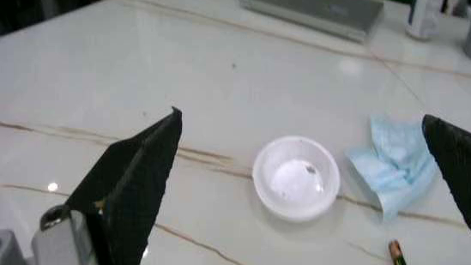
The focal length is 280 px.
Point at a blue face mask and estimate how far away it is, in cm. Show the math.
Position in the image: (397, 169)
Opposite edges: (371, 118), (416, 197)
Span in pixels = √((416 − 371)² + (197 − 118)²) = 91 px
Physical span ≈ 10.9 cm
Depth = focal length × physical span ÷ span in pixels = 280 × 10.9 ÷ 91 = 33.5 cm
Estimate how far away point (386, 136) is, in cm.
36.5
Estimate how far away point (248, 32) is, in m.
0.577
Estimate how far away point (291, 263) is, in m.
0.253
